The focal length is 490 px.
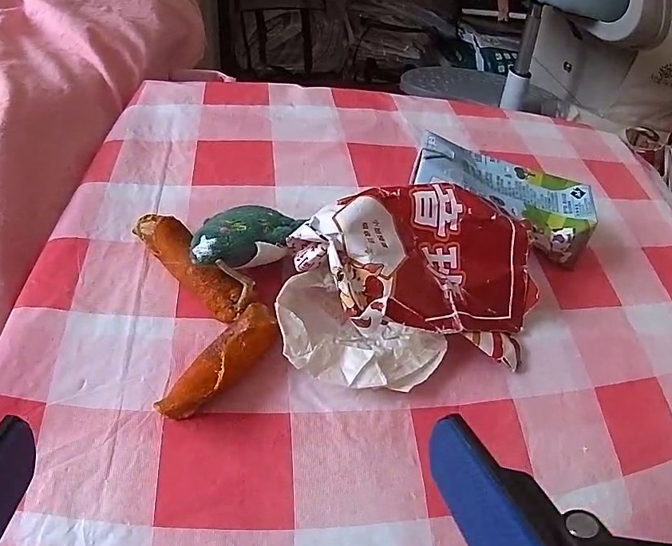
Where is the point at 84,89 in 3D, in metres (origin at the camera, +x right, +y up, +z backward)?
(-0.209, 0.163, -0.364)

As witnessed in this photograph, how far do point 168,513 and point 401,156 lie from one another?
298mm

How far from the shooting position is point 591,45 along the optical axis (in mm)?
947

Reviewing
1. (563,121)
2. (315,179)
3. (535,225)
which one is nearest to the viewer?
(535,225)

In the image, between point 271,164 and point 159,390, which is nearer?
point 159,390

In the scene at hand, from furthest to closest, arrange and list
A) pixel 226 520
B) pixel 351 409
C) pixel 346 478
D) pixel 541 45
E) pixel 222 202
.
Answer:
1. pixel 541 45
2. pixel 222 202
3. pixel 351 409
4. pixel 346 478
5. pixel 226 520

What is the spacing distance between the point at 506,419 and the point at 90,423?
19.9 cm

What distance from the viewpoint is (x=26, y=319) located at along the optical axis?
0.221 meters

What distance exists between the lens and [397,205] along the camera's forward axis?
0.812ft

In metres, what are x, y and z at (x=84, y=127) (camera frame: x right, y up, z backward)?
(-0.194, 0.119, -0.342)

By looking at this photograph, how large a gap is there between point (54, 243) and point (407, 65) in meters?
1.352

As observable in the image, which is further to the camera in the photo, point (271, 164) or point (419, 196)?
point (271, 164)

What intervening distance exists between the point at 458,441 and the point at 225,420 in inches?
5.17

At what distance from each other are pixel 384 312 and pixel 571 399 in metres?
0.123

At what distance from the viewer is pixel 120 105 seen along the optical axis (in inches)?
15.38

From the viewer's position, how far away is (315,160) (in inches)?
13.99

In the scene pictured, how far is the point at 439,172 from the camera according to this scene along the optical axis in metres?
0.286

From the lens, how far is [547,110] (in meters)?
0.952

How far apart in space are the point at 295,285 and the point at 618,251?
258 millimetres

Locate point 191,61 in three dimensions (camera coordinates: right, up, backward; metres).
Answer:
(-0.169, 0.265, -0.551)

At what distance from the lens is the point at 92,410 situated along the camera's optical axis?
0.198m

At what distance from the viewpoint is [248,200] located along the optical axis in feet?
1.036
